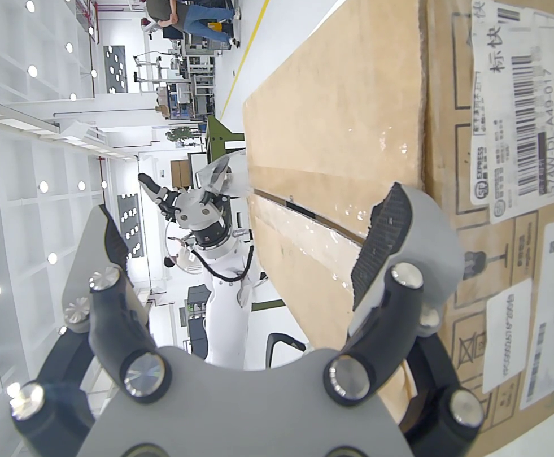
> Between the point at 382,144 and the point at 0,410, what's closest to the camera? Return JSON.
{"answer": "point at 382,144"}
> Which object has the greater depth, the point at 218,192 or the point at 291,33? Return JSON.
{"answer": "point at 291,33"}
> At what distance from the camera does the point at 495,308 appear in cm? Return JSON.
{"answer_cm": 11.6}
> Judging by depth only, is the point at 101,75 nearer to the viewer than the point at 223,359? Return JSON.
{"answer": false}
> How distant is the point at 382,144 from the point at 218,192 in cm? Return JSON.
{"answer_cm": 30.7}
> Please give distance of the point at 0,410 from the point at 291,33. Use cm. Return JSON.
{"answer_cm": 640.0}
